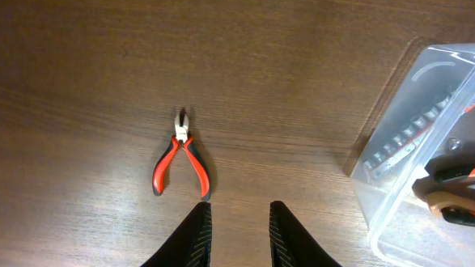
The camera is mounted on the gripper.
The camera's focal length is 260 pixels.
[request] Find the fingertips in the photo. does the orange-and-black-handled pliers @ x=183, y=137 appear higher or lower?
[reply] higher
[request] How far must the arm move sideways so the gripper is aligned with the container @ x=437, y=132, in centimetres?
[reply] right 13.2 centimetres
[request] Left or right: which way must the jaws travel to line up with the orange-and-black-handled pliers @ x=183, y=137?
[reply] left
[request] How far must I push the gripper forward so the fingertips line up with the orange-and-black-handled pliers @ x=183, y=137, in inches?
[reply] 7.3 inches
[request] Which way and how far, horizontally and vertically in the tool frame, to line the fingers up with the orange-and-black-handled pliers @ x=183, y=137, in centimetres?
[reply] left 6.6 centimetres; down 7.2 centimetres
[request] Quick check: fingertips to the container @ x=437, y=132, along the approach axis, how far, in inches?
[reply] 3.3 inches
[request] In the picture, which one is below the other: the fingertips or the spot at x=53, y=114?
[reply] the fingertips
